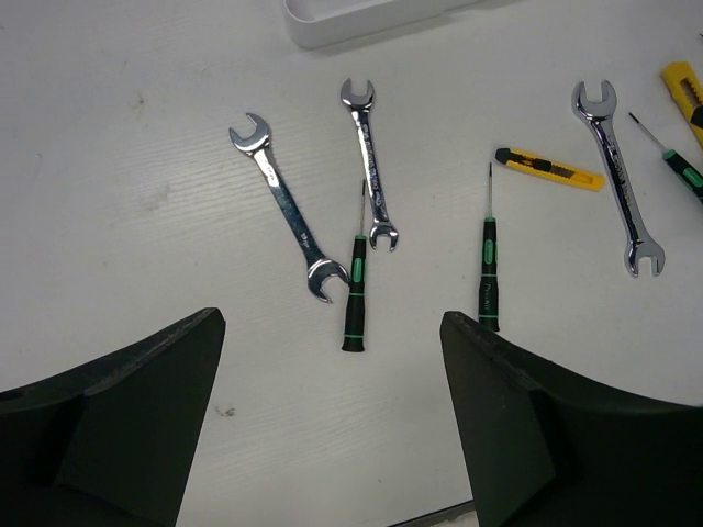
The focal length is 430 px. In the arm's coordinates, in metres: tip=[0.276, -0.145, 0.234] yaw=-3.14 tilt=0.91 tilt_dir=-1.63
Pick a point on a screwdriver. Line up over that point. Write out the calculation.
Screwdriver: at (354, 291)
Going straight down, the gripper lands at: (320, 297)
Error right in the image ≈ 0.027 m
Error up in the image ≈ 0.006 m
Image right, in the arm's axes = (cos(yaw), sin(yaw)) = (cos(-3.14), sin(-3.14)) = (-1.000, -0.002)
Image up, in the arm's axes = (-sin(yaw), cos(yaw)) = (0.002, -1.000)
Move = error right × image right + error up × image up = 0.027 × (-1.000, -0.002) + 0.006 × (0.002, -1.000) = (-0.027, -0.006) m
Target = tip + move = (0.276, -0.145) + (-0.027, -0.006) = (0.249, -0.151) m
Length of the move = √((-0.027)² + (-0.006)²) = 0.028 m
Lined up already (within 0.02 m)? 0.028 ≥ 0.02, so no
